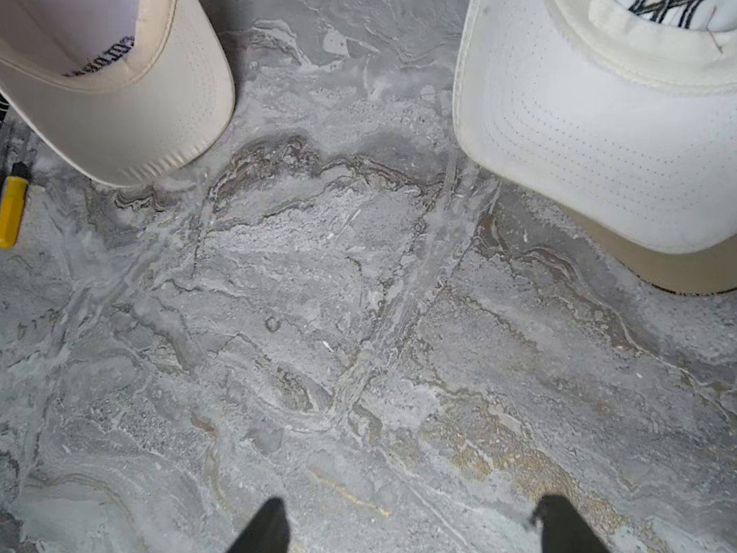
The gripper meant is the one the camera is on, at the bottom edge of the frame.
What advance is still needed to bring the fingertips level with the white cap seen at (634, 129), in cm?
19.1

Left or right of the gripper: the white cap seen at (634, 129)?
right

